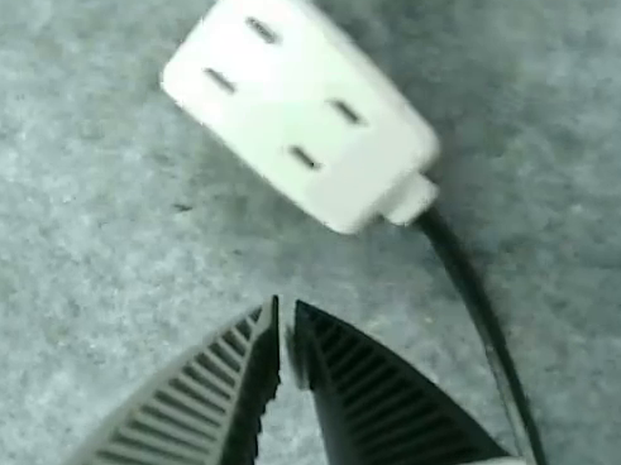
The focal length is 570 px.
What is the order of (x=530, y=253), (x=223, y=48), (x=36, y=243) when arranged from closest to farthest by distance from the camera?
(x=223, y=48) < (x=530, y=253) < (x=36, y=243)

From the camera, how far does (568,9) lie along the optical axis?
4.54 inches

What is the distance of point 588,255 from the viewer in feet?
0.412

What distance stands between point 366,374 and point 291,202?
5.0 centimetres

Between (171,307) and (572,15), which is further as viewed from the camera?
(171,307)

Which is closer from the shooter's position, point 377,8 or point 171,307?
point 377,8

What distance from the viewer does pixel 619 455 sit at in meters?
0.135

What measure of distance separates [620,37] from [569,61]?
0.035ft

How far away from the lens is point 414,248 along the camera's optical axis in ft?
0.433

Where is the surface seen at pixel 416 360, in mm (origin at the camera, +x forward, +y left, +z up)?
(138, -26, -31)

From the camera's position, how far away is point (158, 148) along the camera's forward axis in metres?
0.138

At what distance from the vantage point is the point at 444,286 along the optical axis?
0.133m

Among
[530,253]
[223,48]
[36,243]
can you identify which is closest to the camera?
[223,48]

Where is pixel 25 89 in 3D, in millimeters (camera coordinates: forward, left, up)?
(140, 67, 34)

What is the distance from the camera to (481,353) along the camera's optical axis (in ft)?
0.443

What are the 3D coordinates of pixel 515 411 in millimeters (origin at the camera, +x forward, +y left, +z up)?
(136, -49, -43)

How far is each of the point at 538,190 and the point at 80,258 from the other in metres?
0.112

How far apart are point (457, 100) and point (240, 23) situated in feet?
0.160

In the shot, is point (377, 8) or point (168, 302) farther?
point (168, 302)

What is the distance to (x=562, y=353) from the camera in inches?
5.19

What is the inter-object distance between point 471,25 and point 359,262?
2.27 inches

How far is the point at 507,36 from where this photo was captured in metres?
0.118

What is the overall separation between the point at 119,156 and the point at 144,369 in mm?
56
